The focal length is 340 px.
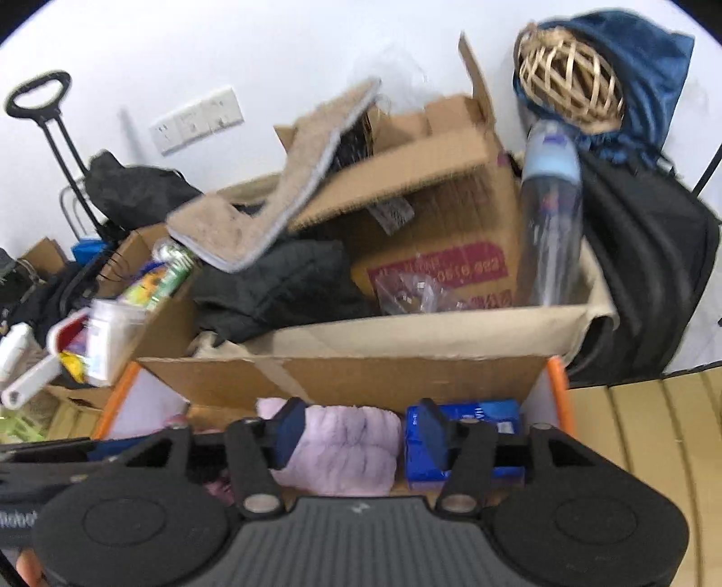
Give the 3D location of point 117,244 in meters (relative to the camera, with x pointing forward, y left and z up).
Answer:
(0.534, 0.497, 0.167)

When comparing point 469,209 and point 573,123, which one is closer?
point 469,209

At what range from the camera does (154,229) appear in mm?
471

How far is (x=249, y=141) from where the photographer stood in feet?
2.125

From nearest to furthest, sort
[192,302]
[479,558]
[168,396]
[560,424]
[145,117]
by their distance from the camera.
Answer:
[479,558]
[560,424]
[168,396]
[192,302]
[145,117]

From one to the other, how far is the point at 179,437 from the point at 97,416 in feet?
1.244

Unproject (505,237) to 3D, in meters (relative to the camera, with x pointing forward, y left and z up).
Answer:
(0.319, -0.149, 0.093)

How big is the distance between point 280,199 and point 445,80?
0.432 metres

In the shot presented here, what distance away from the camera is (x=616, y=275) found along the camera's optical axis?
9.32 inches

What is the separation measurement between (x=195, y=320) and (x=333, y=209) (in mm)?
213

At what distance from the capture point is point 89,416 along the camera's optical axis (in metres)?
0.316

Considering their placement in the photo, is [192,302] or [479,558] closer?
[479,558]

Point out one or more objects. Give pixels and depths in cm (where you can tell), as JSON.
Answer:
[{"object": "pale lilac fluffy cloth", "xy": [347, 446], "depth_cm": 19.3}, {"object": "cardboard box", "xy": [432, 180], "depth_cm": 23.9}, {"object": "blue packet", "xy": [487, 413]}]

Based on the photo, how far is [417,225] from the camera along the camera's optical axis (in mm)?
347

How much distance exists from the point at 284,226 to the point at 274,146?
0.488 meters

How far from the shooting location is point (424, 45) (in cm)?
45.3

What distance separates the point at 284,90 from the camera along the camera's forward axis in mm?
557

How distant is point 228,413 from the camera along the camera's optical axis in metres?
0.276
